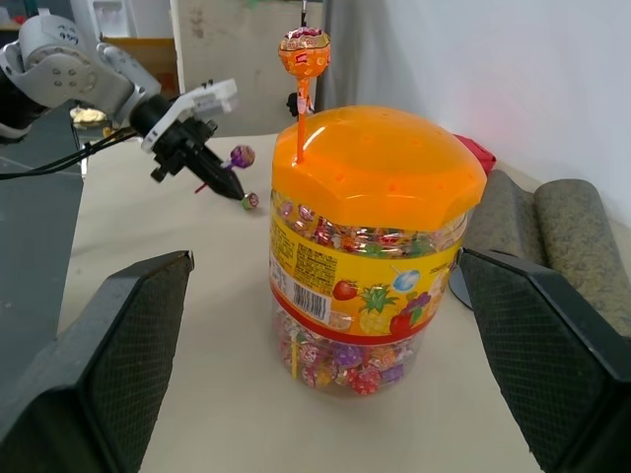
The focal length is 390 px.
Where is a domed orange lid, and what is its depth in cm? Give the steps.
Pixel: (380, 167)
Opposite edges: (273, 160), (485, 174)
Size in the image = sqrt((485 - 273)^2 + (174 - 160)^2) = 212 px
Real size: about 13.5 cm
Distance = focal length * real size / size in the image = 390 * 13.5 / 212 = 24.8 cm
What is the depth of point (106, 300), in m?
0.068
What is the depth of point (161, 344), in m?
0.078
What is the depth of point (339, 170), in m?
0.229
